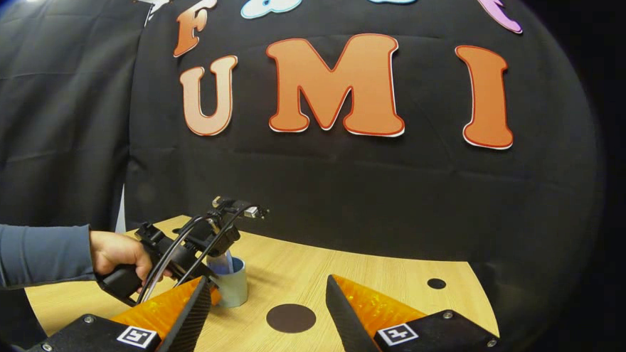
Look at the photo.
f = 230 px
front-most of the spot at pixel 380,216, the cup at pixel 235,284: The cup at pixel 235,284
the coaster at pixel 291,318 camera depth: 334mm
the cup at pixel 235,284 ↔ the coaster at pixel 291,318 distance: 126mm
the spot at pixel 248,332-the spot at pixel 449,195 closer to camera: The spot at pixel 248,332
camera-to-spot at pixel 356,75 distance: 504mm
